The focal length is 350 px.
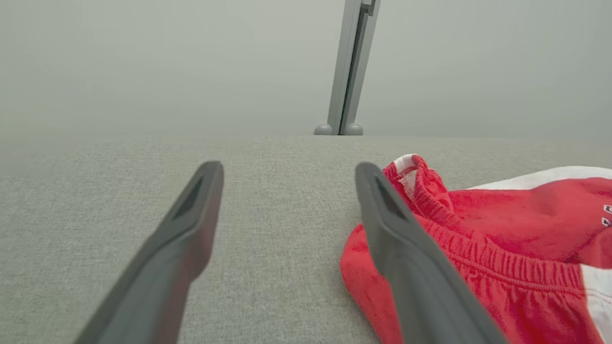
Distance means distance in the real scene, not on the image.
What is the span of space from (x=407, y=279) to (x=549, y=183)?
0.859ft

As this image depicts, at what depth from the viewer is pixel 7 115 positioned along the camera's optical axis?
0.647 meters

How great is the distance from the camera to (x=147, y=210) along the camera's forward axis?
28.7cm

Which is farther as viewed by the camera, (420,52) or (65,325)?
(420,52)

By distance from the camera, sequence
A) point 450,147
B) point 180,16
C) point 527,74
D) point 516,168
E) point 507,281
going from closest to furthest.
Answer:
point 507,281 → point 516,168 → point 450,147 → point 180,16 → point 527,74

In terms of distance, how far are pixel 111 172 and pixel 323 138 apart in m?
0.241

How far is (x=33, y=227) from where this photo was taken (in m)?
0.260

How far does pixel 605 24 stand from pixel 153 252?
97.1 centimetres

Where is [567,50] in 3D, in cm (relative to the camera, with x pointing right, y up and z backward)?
(56.4, 26.1, -72.4)

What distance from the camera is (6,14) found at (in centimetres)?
54.8

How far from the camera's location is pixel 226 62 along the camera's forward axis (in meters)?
0.646

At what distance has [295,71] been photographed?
67.5cm

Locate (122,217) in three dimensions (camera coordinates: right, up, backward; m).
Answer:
(-0.147, -0.036, -0.278)

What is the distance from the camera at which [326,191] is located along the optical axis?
0.331 metres

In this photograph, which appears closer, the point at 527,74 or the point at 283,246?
the point at 283,246

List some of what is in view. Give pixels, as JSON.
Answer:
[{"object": "shorts", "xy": [527, 259]}]

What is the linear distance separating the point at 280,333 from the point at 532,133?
0.871 meters

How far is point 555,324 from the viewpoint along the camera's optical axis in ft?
0.582
